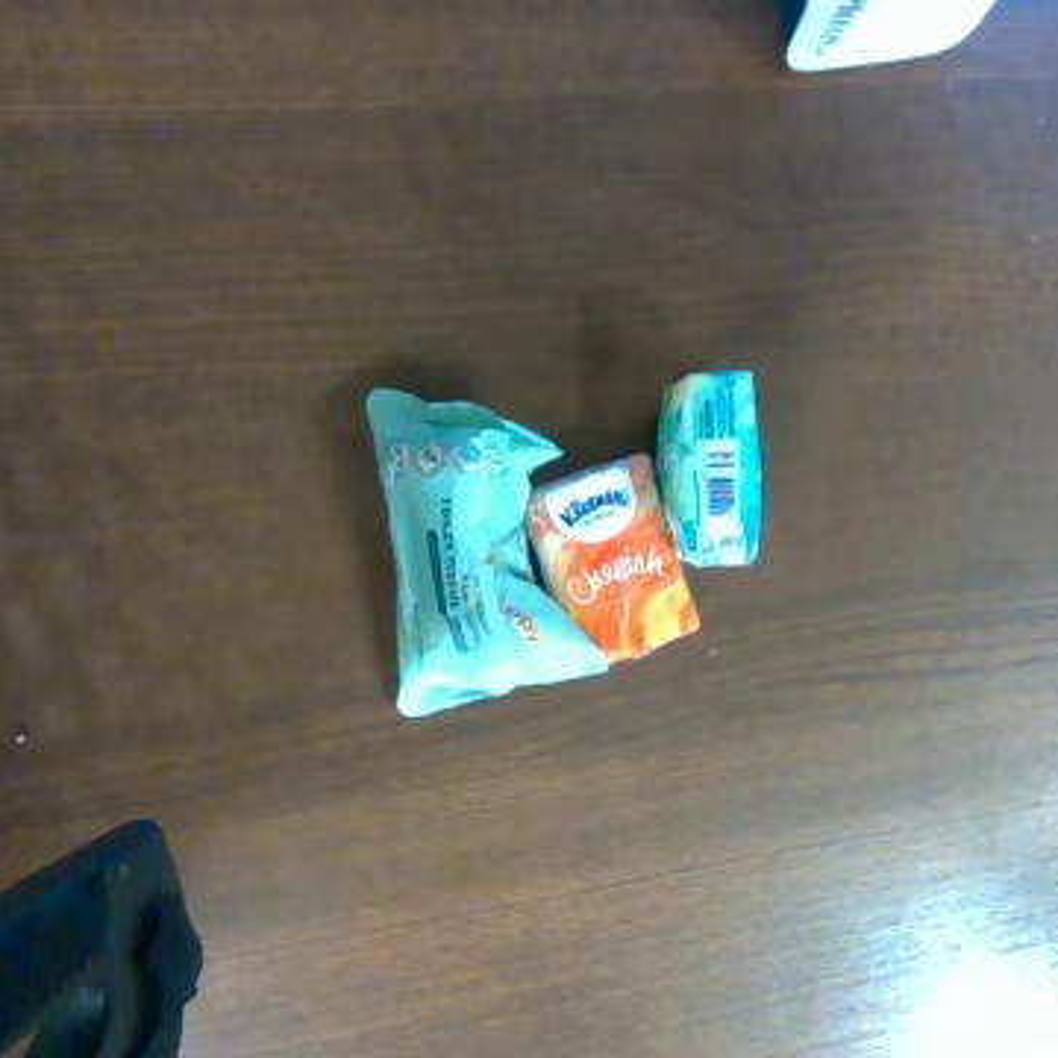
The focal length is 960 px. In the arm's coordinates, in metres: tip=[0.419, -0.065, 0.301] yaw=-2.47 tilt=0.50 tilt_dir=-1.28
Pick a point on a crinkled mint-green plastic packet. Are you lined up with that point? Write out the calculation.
Crinkled mint-green plastic packet: at (495, 642)
Where the gripper would land: (512, 623)
Offset right in the image ≈ -0.006 m
Offset up in the image ≈ -0.006 m
Image right, in the arm's axes = (cos(yaw), sin(yaw)) = (cos(-2.47), sin(-2.47)) = (-0.783, -0.622)
Image up, in the arm's axes = (-sin(yaw), cos(yaw)) = (0.622, -0.783)
Move = offset right * image right + offset up * image up = -0.006 * (-0.783, -0.622) + (-0.006) * (0.622, -0.783) = (0.001, 0.008) m
Goal = tip + move = (0.419, -0.065) + (0.001, 0.008) = (0.420, -0.057) m
Distance to move = sqrt(0.001^2 + 0.008^2) = 0.008 m
Lined up (within 0.02 m)? 0.008 < 0.02, so yes
